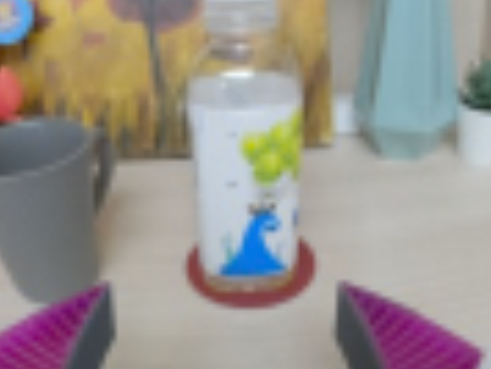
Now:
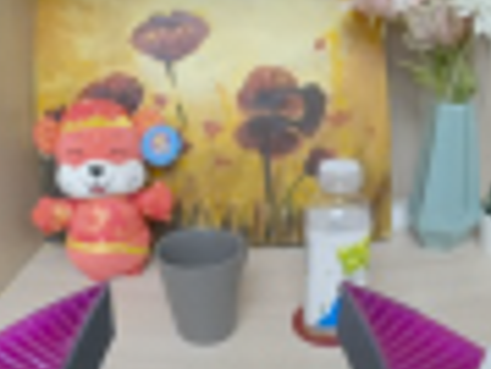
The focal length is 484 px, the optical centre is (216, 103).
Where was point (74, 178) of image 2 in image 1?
out of view
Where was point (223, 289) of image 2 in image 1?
[56, 213]
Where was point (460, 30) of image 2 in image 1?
out of view
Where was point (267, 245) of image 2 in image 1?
[155, 156]
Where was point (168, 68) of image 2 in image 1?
out of view
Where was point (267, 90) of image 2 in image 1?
out of view
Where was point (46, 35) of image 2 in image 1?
out of view
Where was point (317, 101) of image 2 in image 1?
out of view
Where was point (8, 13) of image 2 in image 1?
out of view
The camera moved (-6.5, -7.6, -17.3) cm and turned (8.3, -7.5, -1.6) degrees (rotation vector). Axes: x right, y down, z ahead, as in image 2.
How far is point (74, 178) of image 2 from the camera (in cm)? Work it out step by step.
In image 1: out of view, so can't triangulate
Estimated depth ≈ 55.5 cm
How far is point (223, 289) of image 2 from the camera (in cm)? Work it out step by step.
In image 1: (56, 213)
Lens distortion: too large to triangulate
Estimated depth ≈ 42.9 cm
